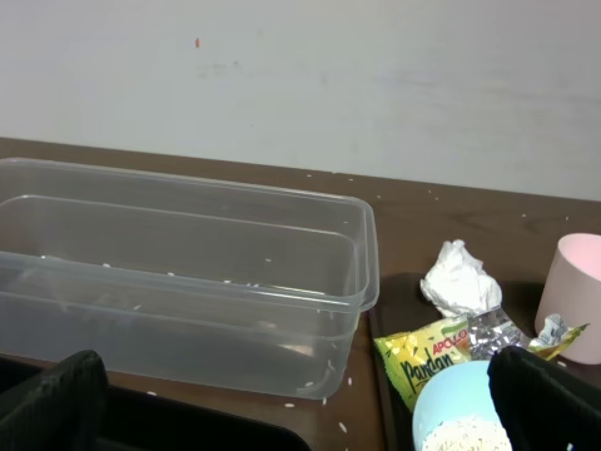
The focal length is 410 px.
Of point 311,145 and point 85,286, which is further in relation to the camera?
point 311,145

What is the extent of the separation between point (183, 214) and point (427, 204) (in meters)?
0.338

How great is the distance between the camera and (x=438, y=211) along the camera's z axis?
539 mm

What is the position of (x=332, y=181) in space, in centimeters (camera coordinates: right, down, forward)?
(4.7, -6.5, 59.4)

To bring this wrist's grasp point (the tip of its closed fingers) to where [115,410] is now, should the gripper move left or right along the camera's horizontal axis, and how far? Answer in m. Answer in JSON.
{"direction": "left", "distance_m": 0.104}

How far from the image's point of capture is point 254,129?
607 millimetres

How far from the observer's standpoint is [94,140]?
2.127 feet

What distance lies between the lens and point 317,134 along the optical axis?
1.967 ft

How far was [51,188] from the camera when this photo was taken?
0.362 metres

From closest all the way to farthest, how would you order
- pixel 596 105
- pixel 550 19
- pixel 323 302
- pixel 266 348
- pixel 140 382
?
pixel 323 302 < pixel 266 348 < pixel 140 382 < pixel 550 19 < pixel 596 105

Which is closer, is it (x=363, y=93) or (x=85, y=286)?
(x=85, y=286)

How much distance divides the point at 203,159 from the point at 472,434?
0.516 meters

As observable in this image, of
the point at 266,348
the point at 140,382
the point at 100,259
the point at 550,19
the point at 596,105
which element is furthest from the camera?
the point at 596,105

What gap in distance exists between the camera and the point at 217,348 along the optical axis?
0.260 m

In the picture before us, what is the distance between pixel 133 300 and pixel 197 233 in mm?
126

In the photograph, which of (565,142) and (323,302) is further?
(565,142)

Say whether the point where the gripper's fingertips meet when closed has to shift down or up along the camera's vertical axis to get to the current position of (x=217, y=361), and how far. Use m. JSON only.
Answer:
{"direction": "down", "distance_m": 0.056}

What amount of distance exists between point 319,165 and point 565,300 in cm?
39.3

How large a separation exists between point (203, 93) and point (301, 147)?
0.162 metres

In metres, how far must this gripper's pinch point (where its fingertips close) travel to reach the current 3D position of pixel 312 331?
0.148

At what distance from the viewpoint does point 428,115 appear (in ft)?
1.863

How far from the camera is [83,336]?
0.271m

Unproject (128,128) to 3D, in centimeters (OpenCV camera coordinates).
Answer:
(-26.7, -15.1, 63.0)

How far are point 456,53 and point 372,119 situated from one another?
5.31 inches

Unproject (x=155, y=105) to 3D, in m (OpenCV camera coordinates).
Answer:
(-0.216, -0.179, 0.607)

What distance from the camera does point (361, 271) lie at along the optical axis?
0.889 ft

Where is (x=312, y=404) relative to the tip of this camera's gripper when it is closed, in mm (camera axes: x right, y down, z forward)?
(9, 88, 181)
